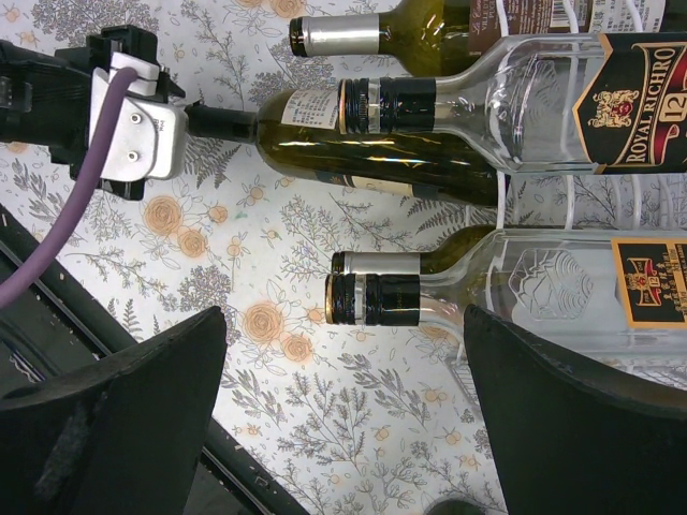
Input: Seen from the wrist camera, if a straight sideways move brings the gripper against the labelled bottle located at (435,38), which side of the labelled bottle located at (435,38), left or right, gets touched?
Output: Left.
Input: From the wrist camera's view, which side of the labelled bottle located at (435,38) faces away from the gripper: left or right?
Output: Right.
